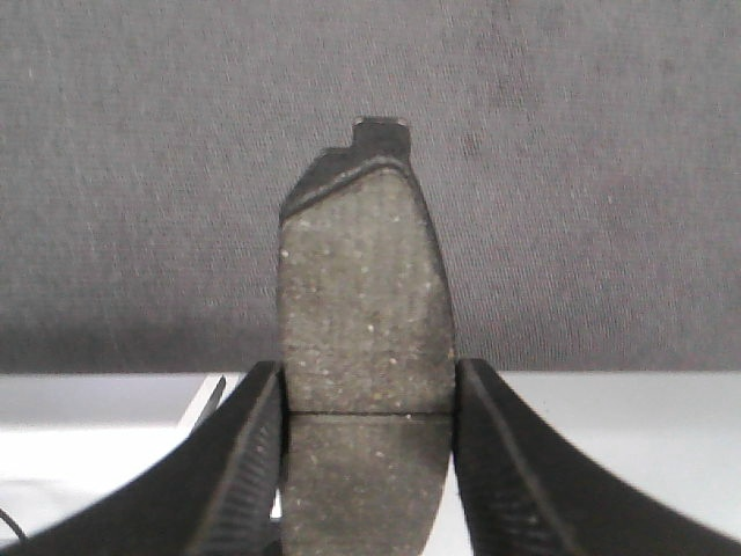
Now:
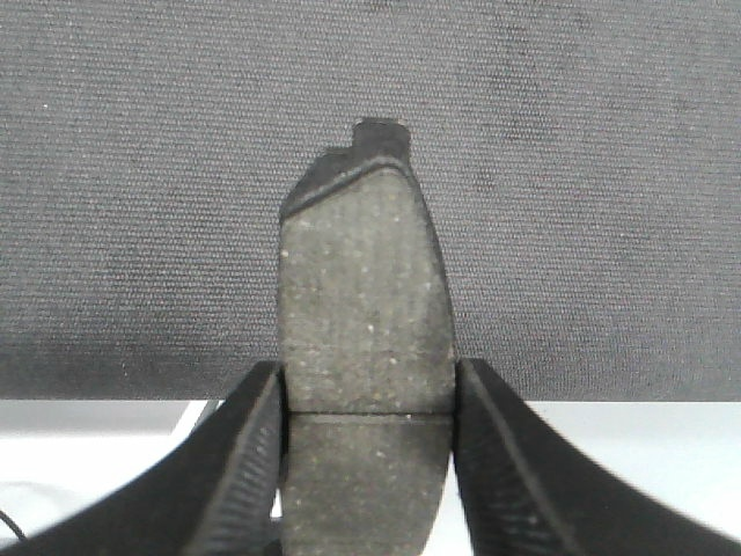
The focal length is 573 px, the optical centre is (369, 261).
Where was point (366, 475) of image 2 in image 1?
moved
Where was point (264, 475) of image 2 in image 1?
on the gripper
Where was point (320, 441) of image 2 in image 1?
moved
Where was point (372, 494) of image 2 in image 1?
moved
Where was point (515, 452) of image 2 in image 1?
on the gripper
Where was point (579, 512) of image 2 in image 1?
on the gripper
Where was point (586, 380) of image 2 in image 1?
[577, 347]
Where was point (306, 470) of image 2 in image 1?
moved
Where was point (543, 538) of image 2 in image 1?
on the gripper
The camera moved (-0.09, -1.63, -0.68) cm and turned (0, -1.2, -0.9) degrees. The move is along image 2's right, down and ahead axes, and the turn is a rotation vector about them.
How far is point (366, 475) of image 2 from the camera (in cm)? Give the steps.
In image 1: it moved, so can't triangulate
Depth: about 11.4 cm
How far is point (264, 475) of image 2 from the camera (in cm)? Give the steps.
In image 1: it moves with the camera, so can't triangulate
Depth: about 9.6 cm
